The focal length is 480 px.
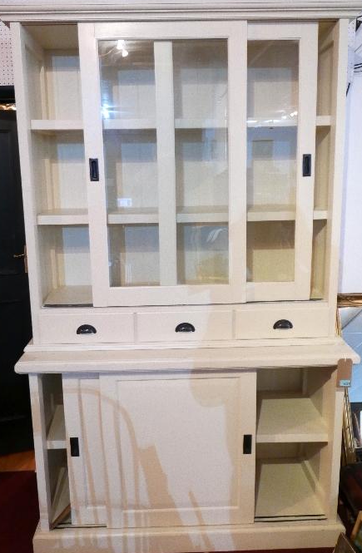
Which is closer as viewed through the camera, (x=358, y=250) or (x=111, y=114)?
(x=111, y=114)

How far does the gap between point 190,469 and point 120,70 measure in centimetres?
168

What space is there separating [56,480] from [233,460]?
88 centimetres

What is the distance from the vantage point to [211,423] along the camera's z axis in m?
1.99

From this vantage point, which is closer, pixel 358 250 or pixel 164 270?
pixel 164 270

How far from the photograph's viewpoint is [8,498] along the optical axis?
2.42m

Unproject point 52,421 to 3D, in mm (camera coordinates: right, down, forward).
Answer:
(-592, 669, 2199)

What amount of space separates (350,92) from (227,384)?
156 centimetres

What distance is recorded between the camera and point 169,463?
79.6 inches

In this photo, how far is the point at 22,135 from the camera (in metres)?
1.85

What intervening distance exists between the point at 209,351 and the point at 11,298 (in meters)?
1.42

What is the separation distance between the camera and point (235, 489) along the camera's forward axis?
6.74ft

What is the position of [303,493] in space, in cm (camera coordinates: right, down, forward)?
(58, 102, 225)

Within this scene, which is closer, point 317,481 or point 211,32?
point 211,32

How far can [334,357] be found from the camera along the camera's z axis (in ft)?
6.34

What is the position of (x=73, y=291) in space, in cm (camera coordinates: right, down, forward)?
(-49, 7, 219)

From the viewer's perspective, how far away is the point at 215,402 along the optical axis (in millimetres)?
1973

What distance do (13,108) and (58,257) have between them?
0.94 m

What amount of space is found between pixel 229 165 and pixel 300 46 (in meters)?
0.53

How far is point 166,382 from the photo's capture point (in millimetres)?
1952

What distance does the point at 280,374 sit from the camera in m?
2.47
